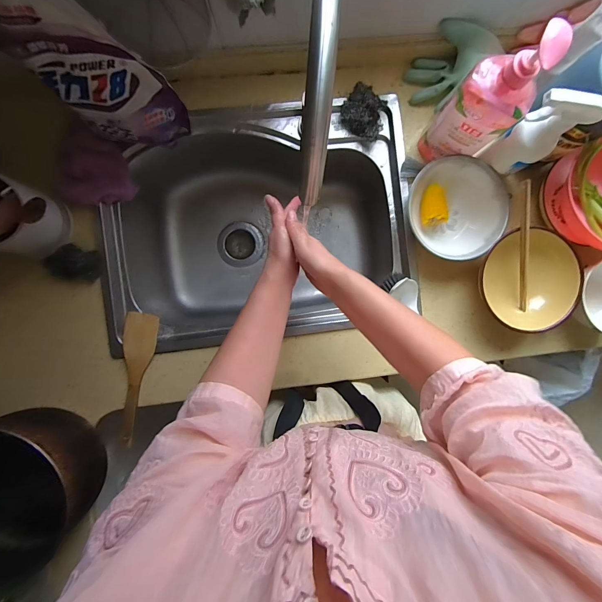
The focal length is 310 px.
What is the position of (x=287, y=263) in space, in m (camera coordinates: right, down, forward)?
(-0.017, -0.053, 0.437)

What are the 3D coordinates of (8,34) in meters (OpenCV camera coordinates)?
(-0.340, -0.311, 0.379)

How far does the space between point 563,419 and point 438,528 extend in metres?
0.162

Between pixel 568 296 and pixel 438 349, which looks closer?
pixel 438 349

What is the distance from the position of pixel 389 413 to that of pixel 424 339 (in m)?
0.203

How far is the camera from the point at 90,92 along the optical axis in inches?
17.59

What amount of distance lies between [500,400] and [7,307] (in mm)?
765

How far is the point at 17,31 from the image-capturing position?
36.7cm

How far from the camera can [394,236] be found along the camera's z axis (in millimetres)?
602

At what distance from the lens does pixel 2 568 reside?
48.1 cm

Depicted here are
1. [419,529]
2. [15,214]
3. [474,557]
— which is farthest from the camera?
[15,214]

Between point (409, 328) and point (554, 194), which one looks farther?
point (554, 194)

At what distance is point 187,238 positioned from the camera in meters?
0.749

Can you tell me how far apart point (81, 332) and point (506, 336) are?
2.610ft

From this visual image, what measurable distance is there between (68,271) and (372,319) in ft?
1.749

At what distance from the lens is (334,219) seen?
75.5 centimetres

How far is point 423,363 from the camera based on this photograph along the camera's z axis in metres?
0.366

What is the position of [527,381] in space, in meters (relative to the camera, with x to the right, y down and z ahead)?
(0.217, 0.076, 0.290)

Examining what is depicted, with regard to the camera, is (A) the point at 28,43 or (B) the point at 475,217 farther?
(B) the point at 475,217

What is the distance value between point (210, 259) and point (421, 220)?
49.0cm

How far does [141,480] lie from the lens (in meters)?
0.275

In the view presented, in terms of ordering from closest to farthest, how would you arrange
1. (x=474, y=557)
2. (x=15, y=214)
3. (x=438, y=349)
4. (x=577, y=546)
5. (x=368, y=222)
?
(x=577, y=546)
(x=474, y=557)
(x=438, y=349)
(x=15, y=214)
(x=368, y=222)

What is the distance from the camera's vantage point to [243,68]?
574mm
